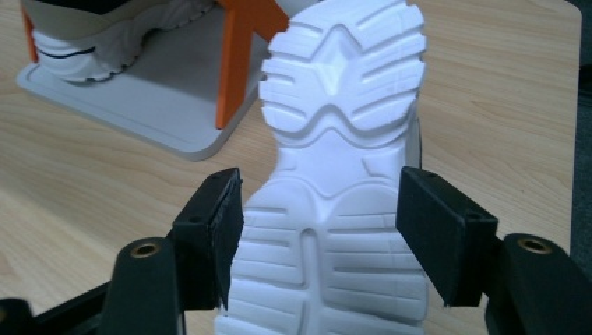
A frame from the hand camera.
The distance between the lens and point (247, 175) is 0.243 m.
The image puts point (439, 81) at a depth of 0.280 m.
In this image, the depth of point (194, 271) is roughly 0.070 m.
